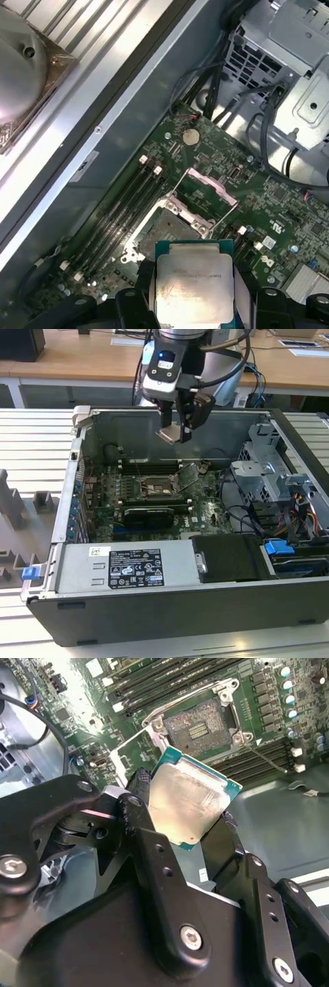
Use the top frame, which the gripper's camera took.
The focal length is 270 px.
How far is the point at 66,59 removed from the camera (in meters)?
0.36

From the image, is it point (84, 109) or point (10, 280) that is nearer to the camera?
point (10, 280)

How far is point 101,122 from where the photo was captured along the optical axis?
0.584 ft

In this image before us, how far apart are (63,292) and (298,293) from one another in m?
0.26

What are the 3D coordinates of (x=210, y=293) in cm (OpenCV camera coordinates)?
(2.6, 7.2, 14.9)

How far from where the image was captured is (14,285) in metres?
0.26

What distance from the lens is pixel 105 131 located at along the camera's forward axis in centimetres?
17.8

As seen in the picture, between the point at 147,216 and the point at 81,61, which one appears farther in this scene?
the point at 81,61

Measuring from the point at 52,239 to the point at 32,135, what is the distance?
15.4 centimetres

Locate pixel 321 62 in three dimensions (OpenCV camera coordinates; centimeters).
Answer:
(14.2, -9.3, 23.8)

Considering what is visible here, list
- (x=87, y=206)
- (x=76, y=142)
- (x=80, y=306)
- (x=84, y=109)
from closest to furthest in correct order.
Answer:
(x=80, y=306), (x=76, y=142), (x=87, y=206), (x=84, y=109)

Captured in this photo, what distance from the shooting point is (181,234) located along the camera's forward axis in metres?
0.31

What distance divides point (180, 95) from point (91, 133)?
173 mm

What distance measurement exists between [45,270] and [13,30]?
275 mm

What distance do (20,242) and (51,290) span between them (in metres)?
0.18

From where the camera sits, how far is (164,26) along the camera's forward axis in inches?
7.07

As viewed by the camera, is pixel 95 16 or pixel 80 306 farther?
pixel 95 16

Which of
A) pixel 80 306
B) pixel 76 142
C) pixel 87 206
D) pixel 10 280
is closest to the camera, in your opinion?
pixel 80 306

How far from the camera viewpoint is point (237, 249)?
0.30 meters

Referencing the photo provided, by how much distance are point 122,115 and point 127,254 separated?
18.6 cm

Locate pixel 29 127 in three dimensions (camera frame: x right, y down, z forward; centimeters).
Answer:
(-17.6, -4.9, 36.4)

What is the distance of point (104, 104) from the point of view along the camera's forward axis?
0.18 m

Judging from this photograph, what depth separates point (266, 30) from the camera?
0.805 ft
